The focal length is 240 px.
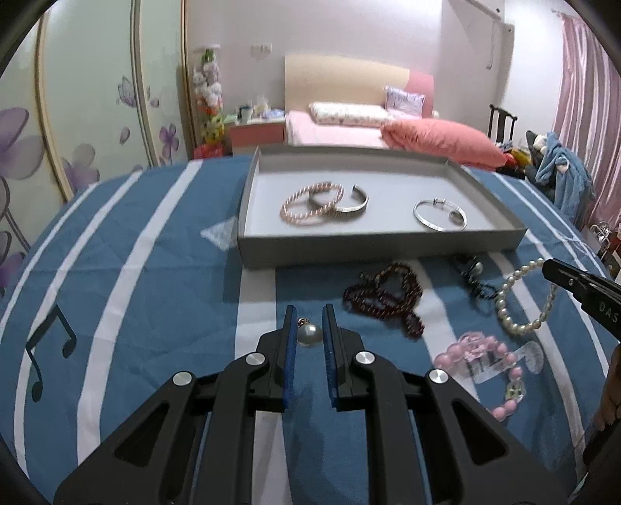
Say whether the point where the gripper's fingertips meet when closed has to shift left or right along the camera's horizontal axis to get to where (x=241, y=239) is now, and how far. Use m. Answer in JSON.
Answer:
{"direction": "left", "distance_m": 0.050}

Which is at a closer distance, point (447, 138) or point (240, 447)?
point (240, 447)

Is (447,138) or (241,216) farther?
(447,138)

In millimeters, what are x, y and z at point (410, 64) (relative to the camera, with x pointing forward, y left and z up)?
(1649, -979, 1840)

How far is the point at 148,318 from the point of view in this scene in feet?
0.492

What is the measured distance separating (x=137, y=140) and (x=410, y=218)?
1490 millimetres

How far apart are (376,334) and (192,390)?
12.8 cm

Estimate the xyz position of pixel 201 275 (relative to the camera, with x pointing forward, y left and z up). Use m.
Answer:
(0.186, 0.091, -0.019)

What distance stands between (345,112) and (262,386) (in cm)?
193.3

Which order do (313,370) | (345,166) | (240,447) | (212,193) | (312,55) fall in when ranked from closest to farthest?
(240,447)
(313,370)
(212,193)
(345,166)
(312,55)

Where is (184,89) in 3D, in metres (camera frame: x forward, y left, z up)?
(1.501, 1.083, 1.410)

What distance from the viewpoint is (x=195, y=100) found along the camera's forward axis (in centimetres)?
157.7

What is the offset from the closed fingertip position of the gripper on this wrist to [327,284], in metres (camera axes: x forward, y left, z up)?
(0.054, -0.014, 0.010)

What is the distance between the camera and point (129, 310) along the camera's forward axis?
6.00 inches

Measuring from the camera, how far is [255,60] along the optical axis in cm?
153.2

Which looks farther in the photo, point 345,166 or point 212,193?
point 345,166

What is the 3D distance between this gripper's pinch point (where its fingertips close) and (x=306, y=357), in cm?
3.3

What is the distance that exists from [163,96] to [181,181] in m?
1.563

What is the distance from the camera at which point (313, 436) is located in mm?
104

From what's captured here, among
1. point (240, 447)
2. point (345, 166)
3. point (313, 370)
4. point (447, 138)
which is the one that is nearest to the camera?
point (240, 447)

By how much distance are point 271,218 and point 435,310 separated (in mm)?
179

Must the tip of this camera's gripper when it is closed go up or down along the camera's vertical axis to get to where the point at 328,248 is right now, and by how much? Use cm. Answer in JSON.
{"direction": "up", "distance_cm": 3.8}

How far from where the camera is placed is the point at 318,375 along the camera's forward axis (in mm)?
132

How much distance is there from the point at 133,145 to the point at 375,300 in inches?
57.98

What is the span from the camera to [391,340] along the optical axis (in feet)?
0.491

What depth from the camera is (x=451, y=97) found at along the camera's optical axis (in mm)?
1879

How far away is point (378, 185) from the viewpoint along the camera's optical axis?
30.9 cm
